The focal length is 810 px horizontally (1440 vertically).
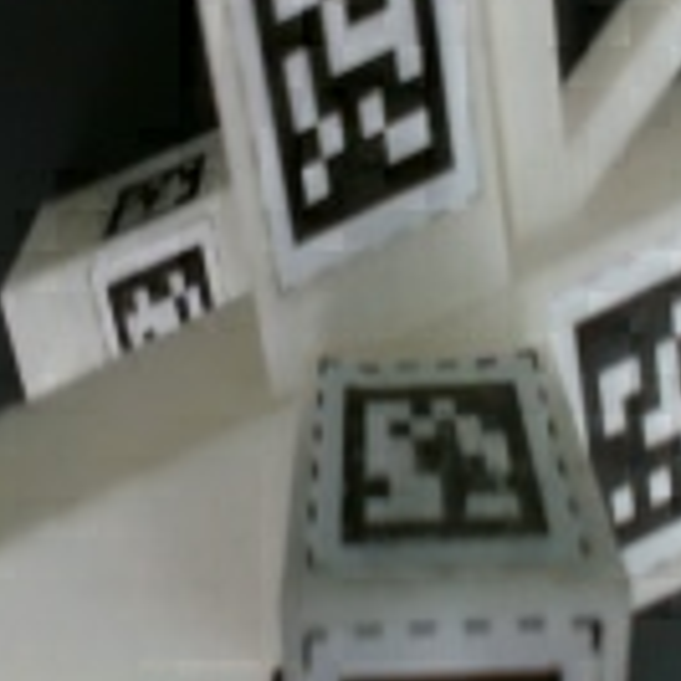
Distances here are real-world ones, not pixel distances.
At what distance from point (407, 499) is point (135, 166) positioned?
0.452 ft

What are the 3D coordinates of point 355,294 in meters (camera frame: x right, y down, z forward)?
(0.002, -0.003, 0.102)

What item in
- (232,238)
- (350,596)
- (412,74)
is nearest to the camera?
(350,596)

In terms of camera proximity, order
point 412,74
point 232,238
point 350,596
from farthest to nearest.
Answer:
1. point 232,238
2. point 412,74
3. point 350,596

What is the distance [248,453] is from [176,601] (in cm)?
1.5

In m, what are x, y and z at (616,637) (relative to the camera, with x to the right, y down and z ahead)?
(0.023, 0.014, 0.068)

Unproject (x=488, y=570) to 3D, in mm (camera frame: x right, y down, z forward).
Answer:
(12, 11, 67)

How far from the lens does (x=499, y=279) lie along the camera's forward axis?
102mm

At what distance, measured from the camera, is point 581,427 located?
107 mm

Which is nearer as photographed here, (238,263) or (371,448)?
(371,448)

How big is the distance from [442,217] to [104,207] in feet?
0.358

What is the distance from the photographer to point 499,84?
10.6 centimetres

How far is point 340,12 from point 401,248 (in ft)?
0.059

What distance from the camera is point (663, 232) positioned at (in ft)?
0.334

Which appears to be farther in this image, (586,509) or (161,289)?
(161,289)

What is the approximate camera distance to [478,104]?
0.098 meters

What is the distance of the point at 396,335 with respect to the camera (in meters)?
0.103

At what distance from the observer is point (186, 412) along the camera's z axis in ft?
0.363

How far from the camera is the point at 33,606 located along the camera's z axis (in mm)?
107

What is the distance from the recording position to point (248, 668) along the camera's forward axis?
0.109 m

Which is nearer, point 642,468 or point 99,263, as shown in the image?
point 642,468

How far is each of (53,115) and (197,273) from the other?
4.5 centimetres

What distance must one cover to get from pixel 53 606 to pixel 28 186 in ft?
0.340
